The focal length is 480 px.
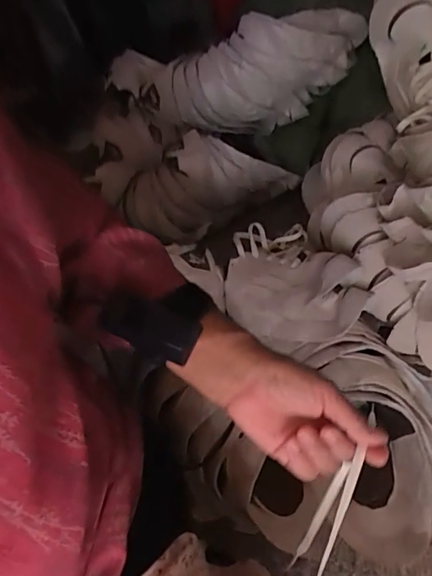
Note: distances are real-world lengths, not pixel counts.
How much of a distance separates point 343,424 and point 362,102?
2.489 feet

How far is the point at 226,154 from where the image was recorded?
908mm

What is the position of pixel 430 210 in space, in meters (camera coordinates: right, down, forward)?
(0.246, -0.086, 0.550)

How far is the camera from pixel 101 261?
360 mm

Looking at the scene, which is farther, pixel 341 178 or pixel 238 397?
pixel 341 178

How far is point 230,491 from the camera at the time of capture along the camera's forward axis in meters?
0.562

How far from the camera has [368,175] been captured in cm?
70.3

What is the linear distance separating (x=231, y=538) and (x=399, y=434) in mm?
336

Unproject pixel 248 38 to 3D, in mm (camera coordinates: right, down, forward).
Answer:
(57, -409, 862)

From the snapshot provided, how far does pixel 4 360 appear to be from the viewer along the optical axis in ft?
0.748

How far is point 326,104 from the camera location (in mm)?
943

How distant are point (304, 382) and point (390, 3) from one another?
1.525ft

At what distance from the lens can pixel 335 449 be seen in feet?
1.134

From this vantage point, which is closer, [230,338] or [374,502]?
[230,338]

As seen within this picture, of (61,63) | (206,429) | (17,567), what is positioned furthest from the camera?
(61,63)

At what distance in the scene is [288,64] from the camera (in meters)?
0.849

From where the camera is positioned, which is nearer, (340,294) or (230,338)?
(230,338)

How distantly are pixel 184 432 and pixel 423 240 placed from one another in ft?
1.240

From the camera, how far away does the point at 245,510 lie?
0.561 meters

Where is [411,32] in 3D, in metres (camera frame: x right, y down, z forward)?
(0.212, -0.271, 0.548)

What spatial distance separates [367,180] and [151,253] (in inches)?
16.83

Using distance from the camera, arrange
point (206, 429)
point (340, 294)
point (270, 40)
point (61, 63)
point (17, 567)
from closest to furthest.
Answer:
point (17, 567), point (206, 429), point (340, 294), point (270, 40), point (61, 63)

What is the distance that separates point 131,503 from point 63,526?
0.424ft
